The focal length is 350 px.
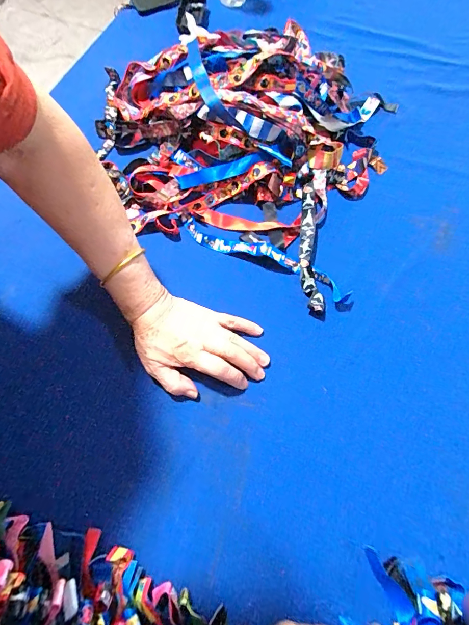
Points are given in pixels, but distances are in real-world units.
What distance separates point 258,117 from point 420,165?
281 mm

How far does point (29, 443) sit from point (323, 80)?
675mm

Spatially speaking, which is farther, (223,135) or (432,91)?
(432,91)

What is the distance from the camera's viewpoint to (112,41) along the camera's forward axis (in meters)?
0.756

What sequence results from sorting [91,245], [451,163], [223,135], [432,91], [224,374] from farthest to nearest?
1. [432,91]
2. [451,163]
3. [223,135]
4. [224,374]
5. [91,245]

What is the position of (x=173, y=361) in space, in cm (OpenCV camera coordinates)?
(-7.2, 5.5, 41.3)

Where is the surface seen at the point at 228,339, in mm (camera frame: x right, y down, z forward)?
(-9, 30, 425)

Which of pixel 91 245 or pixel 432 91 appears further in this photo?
pixel 432 91

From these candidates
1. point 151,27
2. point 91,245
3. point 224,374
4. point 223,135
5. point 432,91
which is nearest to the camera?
point 91,245

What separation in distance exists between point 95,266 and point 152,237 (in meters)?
0.143

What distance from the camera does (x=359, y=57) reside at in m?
0.642

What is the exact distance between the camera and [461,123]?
575mm

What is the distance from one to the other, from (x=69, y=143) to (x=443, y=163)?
0.547 meters

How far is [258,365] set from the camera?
0.427 metres

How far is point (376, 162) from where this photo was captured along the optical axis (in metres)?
0.541

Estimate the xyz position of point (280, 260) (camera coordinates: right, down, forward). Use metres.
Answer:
(0.062, -0.074, 0.476)

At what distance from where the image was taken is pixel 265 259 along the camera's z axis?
48.0 cm

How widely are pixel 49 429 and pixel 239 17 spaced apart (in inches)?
34.17

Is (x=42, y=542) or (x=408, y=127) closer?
(x=42, y=542)

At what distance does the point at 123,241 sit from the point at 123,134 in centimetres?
30.6

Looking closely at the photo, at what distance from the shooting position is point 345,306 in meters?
0.464

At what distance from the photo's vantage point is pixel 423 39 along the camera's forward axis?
0.640m

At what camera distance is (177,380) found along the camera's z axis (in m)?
0.418
